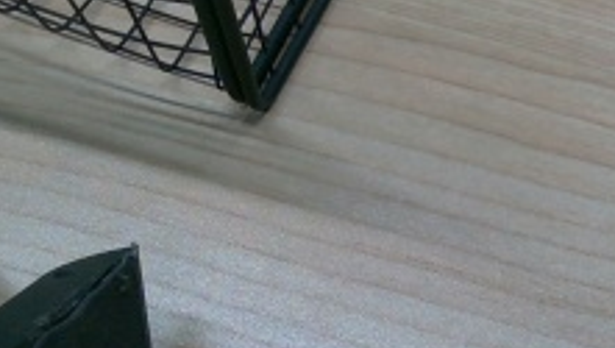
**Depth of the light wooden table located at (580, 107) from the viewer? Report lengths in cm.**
11.4 cm from the camera.

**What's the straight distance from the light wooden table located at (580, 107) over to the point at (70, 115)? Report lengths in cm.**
Somewhere around 10.0 cm.

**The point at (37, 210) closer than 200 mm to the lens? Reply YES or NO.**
YES

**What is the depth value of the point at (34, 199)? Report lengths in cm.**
About 11.8 cm.

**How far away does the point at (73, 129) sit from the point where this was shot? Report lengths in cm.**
12.5 cm or so.

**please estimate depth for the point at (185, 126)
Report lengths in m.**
I'd say 0.122 m.

